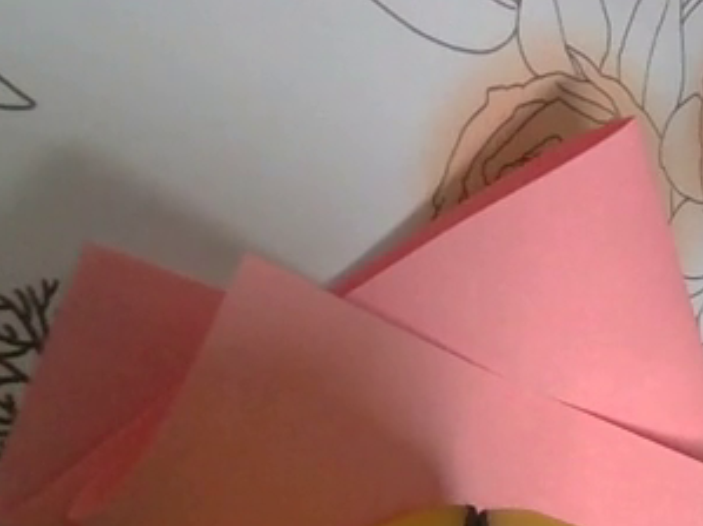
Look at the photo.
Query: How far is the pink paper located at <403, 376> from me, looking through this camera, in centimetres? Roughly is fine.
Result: 9 centimetres
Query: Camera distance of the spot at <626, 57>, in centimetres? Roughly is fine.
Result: 11 centimetres
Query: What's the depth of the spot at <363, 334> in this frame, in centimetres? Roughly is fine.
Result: 9 centimetres
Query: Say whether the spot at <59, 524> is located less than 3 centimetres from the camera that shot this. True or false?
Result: False
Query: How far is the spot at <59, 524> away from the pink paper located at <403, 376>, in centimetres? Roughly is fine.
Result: 3 centimetres
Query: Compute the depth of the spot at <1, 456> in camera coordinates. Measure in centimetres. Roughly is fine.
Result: 7 centimetres
